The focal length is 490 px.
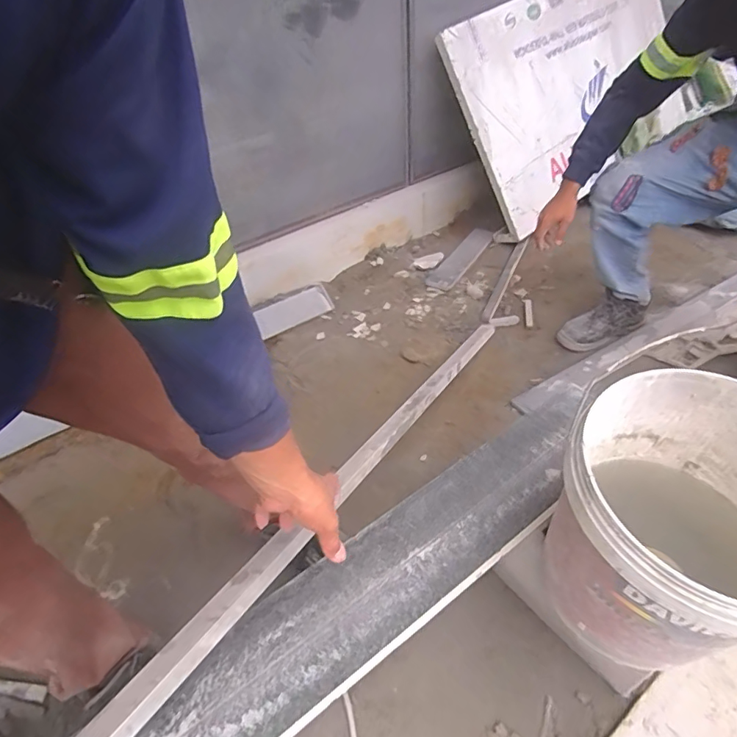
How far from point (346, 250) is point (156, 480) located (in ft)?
3.417

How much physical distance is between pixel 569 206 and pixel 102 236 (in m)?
1.147

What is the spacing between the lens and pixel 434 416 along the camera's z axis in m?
1.240

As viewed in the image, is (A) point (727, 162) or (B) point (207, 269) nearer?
(B) point (207, 269)

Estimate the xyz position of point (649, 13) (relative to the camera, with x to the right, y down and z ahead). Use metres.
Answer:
(1.162, -1.469, 2.020)

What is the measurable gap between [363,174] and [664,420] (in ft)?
5.215

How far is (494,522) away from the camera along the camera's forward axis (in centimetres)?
82.4

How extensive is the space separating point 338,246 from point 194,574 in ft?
3.967

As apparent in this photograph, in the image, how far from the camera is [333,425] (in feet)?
4.135

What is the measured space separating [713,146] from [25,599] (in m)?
1.470

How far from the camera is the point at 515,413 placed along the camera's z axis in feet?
4.049

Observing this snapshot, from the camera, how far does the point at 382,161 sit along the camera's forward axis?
6.225 feet

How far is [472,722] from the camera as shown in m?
0.810

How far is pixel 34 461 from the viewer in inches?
48.94

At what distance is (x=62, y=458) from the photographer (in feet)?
4.095

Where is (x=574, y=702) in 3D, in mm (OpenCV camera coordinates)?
(341, 551, 808)

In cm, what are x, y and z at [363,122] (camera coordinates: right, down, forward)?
(-1.9, -93.0, 184.2)

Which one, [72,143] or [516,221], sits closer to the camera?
[72,143]

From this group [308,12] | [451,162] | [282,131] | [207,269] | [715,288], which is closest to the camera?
[207,269]

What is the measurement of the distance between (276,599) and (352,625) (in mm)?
125

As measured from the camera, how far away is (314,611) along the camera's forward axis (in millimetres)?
735

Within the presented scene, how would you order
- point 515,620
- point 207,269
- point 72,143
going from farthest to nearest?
1. point 515,620
2. point 207,269
3. point 72,143
